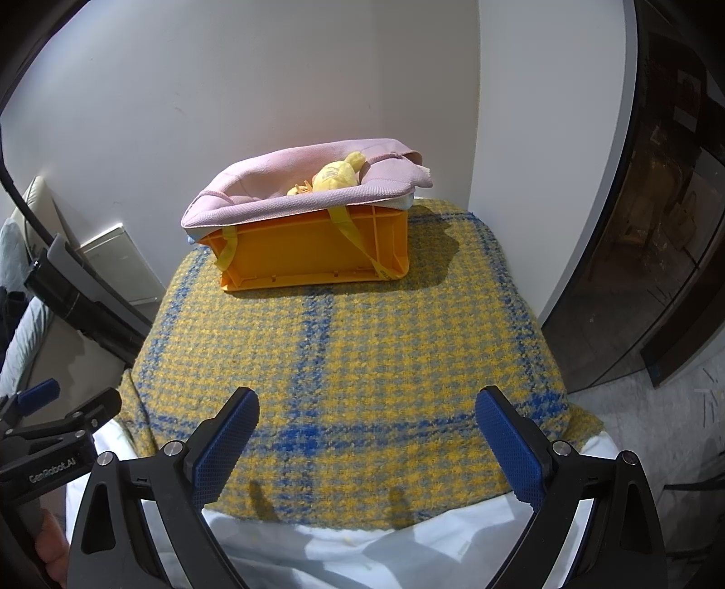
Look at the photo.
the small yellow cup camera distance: Not in view
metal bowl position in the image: Not in this picture
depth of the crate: 353mm
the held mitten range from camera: Not visible
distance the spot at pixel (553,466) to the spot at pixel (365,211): 292mm
